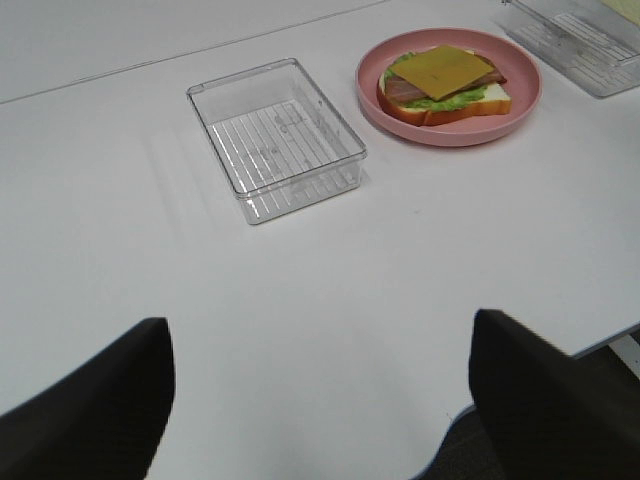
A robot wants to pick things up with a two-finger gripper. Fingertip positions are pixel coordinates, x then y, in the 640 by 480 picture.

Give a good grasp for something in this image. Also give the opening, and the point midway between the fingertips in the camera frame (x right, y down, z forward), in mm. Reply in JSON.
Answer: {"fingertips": [[301, 123], [345, 113]], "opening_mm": 52, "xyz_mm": [6, -111, 550]}

